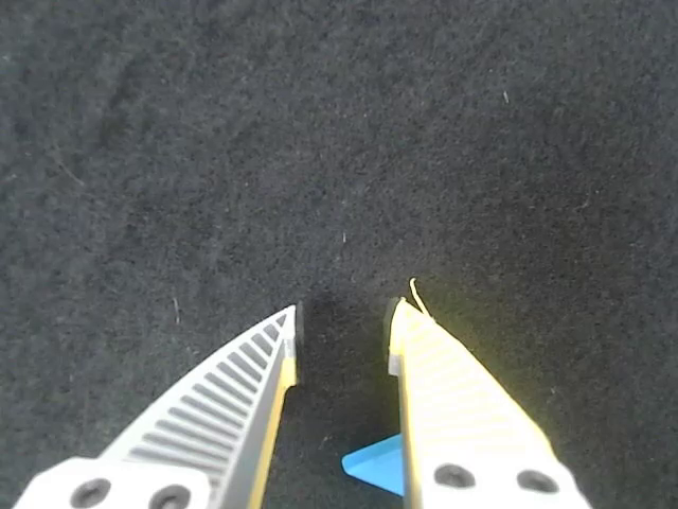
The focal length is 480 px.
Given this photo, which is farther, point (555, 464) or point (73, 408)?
point (73, 408)

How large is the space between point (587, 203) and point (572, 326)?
35 millimetres

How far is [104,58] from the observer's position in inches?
4.53

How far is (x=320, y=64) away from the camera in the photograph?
0.121 metres

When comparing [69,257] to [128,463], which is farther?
[69,257]

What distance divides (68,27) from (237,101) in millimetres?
42

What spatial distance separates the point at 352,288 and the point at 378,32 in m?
0.066

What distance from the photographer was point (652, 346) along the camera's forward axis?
0.463ft

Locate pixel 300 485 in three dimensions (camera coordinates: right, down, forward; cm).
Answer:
(-0.7, 6.4, 13.2)

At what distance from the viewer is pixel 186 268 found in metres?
0.123

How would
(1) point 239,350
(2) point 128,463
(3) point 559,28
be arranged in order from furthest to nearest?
1. (3) point 559,28
2. (1) point 239,350
3. (2) point 128,463

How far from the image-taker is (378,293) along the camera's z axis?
129 mm

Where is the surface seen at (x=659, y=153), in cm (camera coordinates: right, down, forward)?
(9.2, -2.7, 13.5)

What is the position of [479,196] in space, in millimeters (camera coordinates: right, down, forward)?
(41, -14, 130)

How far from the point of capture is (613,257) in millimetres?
137

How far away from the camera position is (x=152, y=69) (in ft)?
0.383

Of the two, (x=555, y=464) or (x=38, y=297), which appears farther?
(x=38, y=297)

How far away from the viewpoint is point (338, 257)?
127 mm

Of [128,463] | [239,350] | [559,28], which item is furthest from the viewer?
[559,28]

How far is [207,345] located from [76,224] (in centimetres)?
4.4

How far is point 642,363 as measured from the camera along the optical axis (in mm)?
141

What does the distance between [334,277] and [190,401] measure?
5.0 cm

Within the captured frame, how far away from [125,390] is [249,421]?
0.054 m
